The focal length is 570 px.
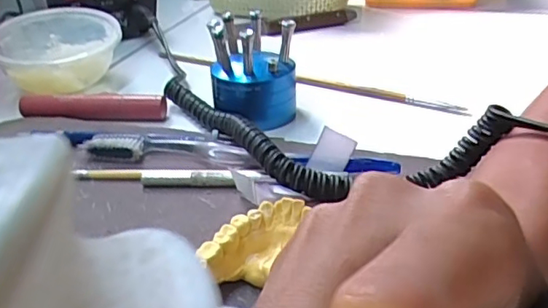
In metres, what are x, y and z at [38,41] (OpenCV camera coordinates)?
(-0.184, -0.088, 0.442)

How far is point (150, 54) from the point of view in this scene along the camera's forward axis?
0.532 m

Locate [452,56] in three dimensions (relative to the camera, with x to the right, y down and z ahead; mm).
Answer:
(202, -110, 646)

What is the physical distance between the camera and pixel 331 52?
1.987 feet

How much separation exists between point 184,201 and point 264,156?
0.050 m

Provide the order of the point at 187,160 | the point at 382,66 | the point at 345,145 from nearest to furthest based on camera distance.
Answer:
the point at 345,145 → the point at 187,160 → the point at 382,66

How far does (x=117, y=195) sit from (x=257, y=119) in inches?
4.52

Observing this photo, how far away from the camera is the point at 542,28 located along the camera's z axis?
62.3 centimetres

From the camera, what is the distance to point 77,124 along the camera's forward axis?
0.403m

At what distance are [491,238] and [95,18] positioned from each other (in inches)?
16.83

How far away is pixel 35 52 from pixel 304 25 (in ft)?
0.854

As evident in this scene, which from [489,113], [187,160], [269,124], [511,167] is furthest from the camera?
[269,124]

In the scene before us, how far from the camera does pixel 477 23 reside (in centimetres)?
61.6

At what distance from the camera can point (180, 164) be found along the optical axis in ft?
1.148

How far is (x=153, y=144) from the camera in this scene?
0.355m

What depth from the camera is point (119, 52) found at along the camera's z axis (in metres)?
0.544

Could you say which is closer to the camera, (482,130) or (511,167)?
(511,167)

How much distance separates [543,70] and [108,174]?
1.824ft

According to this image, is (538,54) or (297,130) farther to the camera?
(538,54)

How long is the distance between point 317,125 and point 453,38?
0.311 m

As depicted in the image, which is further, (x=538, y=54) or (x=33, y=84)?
(x=538, y=54)

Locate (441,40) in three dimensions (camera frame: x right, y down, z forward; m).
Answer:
(0.181, -0.123, 0.617)

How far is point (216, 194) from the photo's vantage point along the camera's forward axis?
0.312 metres
